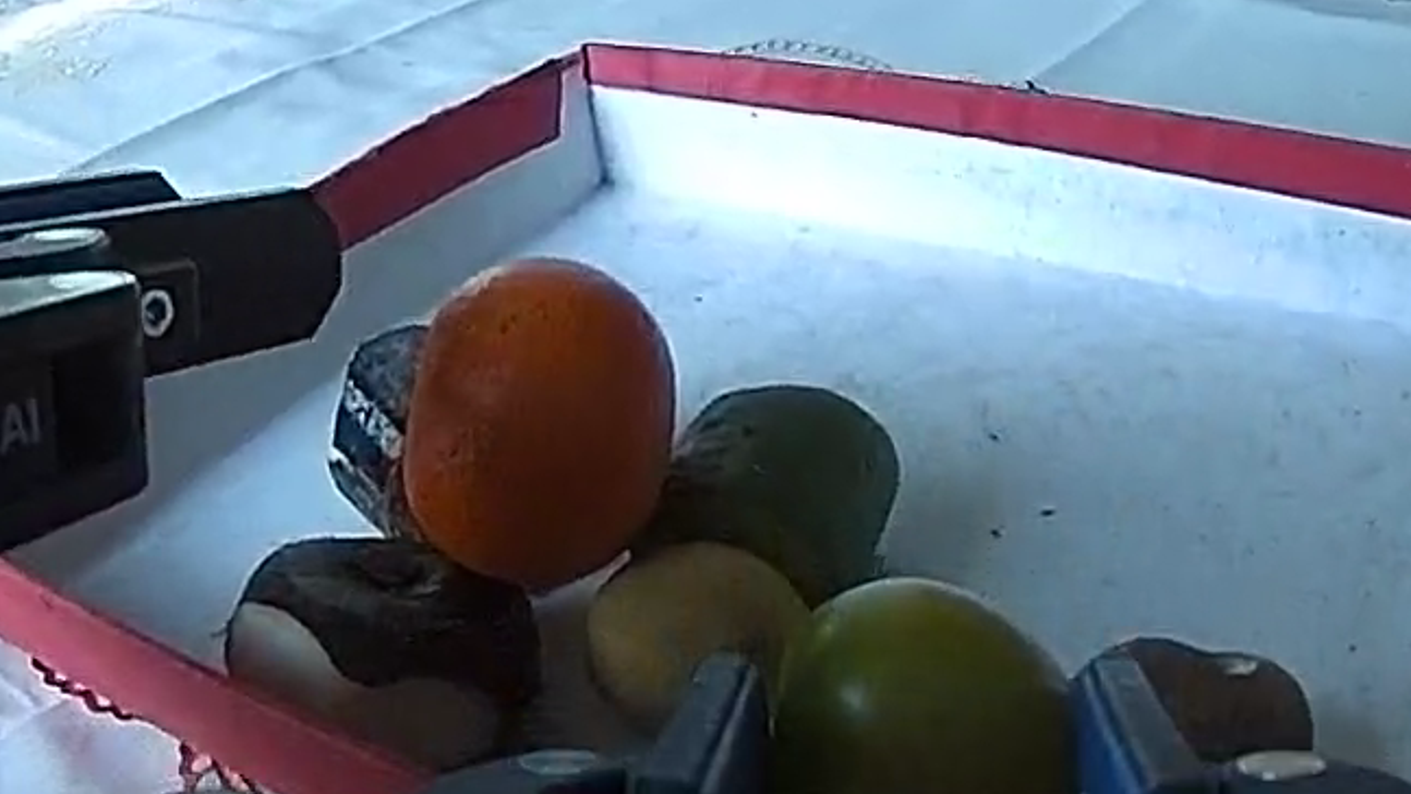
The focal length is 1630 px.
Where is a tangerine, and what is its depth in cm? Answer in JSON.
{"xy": [533, 456], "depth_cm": 20.2}
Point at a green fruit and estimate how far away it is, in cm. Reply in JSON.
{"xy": [921, 731], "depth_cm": 12.9}
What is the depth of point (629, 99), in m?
0.359
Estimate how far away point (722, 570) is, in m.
0.206
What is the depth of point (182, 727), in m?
0.197
